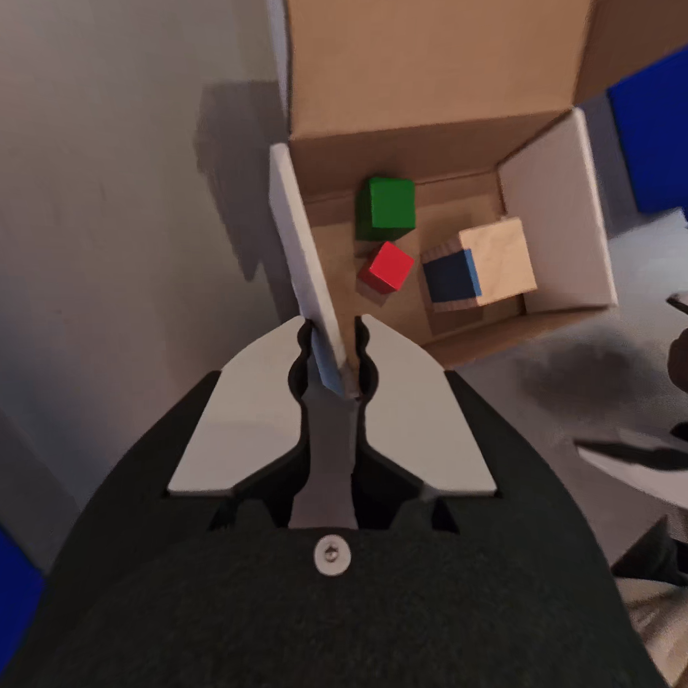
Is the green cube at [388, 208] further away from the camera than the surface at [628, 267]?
no

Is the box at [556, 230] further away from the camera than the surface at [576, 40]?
yes

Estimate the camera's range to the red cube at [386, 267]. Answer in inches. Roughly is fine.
6 in

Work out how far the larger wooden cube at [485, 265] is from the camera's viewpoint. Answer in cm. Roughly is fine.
16 cm

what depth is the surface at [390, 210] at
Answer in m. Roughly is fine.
0.16 m

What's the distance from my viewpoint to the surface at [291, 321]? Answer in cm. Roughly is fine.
12 cm

